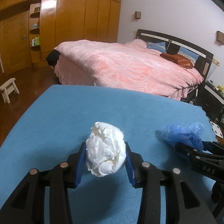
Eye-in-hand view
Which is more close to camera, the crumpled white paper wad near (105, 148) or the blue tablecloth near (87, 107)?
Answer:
the crumpled white paper wad
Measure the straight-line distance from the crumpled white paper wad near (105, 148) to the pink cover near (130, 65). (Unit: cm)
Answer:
roughly 47.5 cm
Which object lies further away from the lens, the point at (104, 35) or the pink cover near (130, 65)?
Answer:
the point at (104, 35)
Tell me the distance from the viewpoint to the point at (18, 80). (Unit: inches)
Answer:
roughly 59.2 in
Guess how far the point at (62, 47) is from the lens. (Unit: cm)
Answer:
roughly 97.5 cm
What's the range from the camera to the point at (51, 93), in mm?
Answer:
roughly 273 mm
